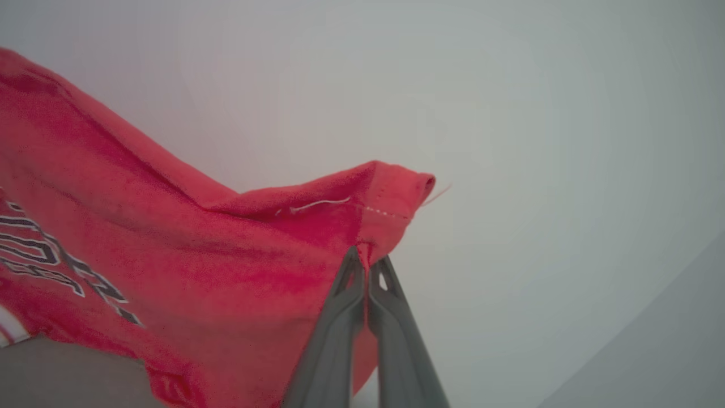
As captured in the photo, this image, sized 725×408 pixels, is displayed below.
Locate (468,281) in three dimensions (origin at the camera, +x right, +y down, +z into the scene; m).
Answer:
(0.109, 0.079, 0.289)

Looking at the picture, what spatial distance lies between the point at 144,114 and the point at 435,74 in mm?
304

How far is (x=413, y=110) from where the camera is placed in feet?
1.039

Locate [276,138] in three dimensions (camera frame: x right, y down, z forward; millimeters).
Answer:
(-76, -59, 250)

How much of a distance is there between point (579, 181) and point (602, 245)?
0.307 feet

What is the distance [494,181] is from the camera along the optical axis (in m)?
0.253

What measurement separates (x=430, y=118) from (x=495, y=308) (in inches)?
8.64

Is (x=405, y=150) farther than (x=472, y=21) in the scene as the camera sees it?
No

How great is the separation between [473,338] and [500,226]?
13.9 cm

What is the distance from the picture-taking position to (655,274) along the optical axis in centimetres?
29.6

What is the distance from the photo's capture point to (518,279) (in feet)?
0.932

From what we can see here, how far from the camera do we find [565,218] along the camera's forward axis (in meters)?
0.263

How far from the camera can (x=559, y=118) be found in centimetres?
33.1

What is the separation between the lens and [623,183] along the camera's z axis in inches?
12.83

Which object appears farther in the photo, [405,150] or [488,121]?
[488,121]

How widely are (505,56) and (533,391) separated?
411 millimetres

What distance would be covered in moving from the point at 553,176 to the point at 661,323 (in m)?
0.250

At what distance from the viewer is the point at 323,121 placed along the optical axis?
0.245m

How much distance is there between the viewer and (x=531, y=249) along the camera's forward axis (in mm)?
271

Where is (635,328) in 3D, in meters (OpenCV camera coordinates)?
(0.357, 0.161, 0.353)

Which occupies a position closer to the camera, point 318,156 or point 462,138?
point 318,156
